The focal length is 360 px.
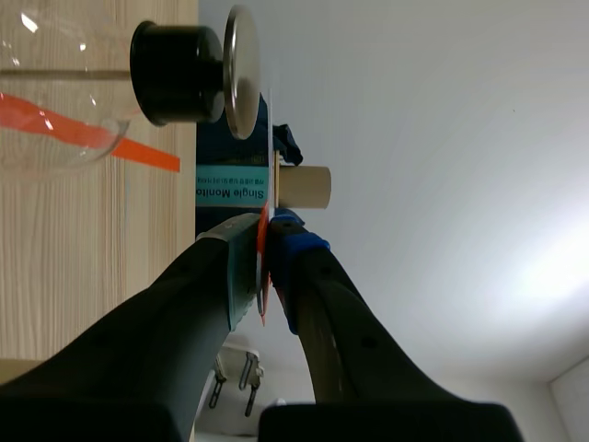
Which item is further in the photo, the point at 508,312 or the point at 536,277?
the point at 508,312

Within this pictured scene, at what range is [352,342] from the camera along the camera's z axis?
66mm

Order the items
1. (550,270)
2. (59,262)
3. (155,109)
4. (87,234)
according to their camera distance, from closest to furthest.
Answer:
(155,109) < (59,262) < (87,234) < (550,270)

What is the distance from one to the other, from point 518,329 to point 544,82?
1.371 m

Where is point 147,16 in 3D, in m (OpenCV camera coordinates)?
(-0.158, -0.211, 0.369)

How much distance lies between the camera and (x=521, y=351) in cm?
199.9

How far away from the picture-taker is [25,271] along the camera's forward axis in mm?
223

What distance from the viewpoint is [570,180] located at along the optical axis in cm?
113.8

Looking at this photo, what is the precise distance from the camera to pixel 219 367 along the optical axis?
2258 mm

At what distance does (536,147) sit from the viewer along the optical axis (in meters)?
1.063

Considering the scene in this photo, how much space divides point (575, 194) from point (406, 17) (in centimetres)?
84.1

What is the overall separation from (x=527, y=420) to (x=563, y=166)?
1895mm

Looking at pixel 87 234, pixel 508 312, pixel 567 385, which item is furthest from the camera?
pixel 567 385

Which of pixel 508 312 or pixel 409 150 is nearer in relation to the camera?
pixel 409 150

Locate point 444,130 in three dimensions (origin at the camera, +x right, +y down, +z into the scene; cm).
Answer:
(42.1, -25.8, 104.4)

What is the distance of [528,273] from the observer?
1.487 metres

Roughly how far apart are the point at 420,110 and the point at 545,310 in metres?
1.295

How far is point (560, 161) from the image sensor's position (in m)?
1.091

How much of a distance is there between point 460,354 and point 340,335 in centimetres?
235.7

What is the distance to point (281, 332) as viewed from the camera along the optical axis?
203.7 centimetres

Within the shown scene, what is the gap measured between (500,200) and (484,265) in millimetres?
373

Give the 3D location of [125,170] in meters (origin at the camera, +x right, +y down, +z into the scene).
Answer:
(-0.165, -0.045, 0.338)

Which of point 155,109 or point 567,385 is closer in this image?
point 155,109
